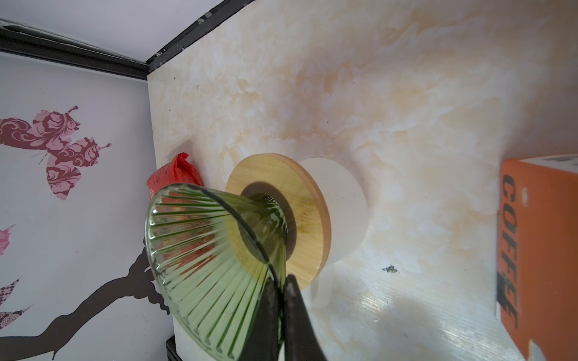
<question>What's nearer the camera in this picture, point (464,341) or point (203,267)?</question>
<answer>point (203,267)</answer>
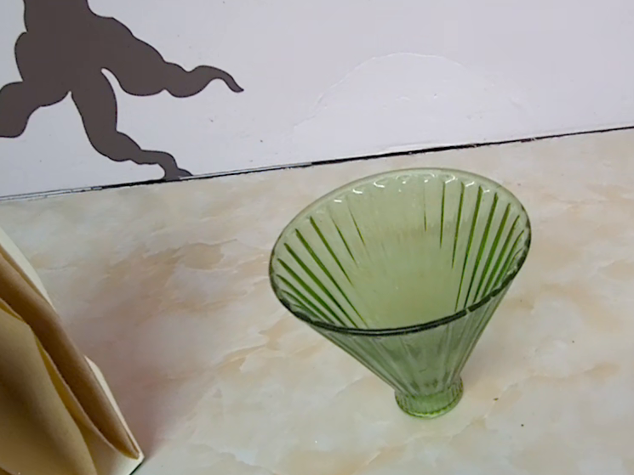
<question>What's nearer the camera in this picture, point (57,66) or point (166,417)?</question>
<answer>point (166,417)</answer>
